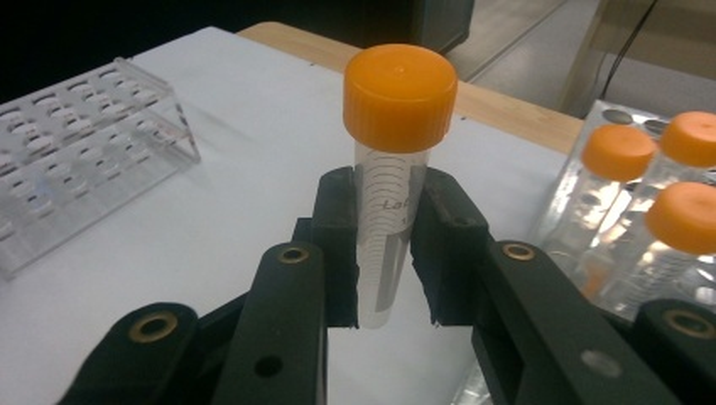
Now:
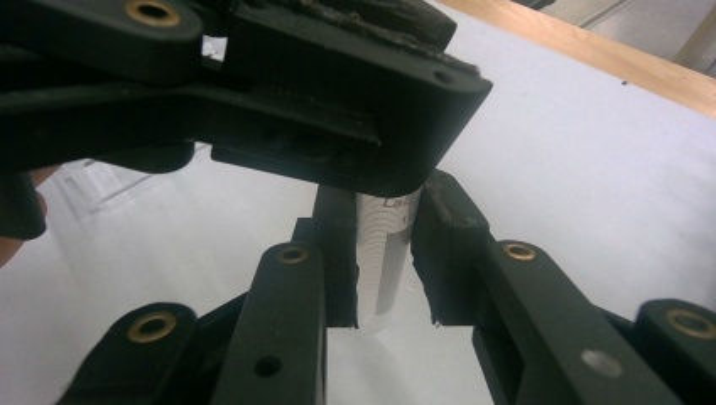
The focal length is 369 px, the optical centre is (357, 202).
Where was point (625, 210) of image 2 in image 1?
hidden
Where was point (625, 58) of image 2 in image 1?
[474, 96]
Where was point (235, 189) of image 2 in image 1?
[139, 244]
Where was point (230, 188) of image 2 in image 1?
[135, 243]
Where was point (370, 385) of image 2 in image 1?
hidden
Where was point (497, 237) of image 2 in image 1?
hidden
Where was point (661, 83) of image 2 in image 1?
[499, 114]
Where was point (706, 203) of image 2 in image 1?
[511, 205]
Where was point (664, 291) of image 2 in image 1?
hidden
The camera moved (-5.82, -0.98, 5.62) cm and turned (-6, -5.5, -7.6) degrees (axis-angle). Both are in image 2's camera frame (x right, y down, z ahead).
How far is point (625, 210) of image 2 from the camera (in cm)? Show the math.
In image 1: hidden, so can't triangulate
Depth by eye: about 21.0 cm
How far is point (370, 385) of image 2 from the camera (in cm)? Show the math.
In image 1: hidden, so can't triangulate
Depth by eye: about 15.4 cm
